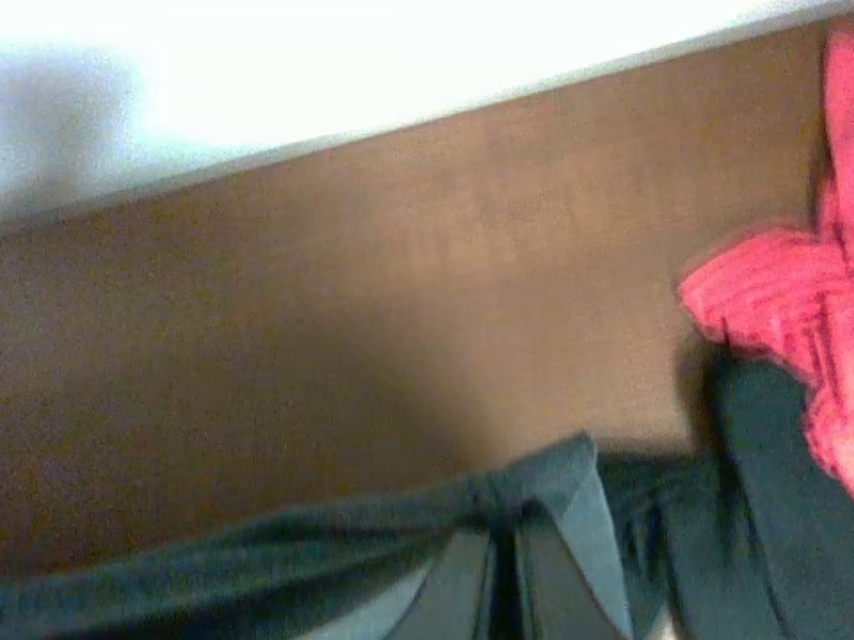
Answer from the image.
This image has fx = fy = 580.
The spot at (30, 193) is 3 cm above the tabletop.
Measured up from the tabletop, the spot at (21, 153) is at 7 cm.
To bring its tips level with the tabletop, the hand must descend 33 cm.
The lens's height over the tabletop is 43 cm.
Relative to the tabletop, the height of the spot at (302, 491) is 0 cm.
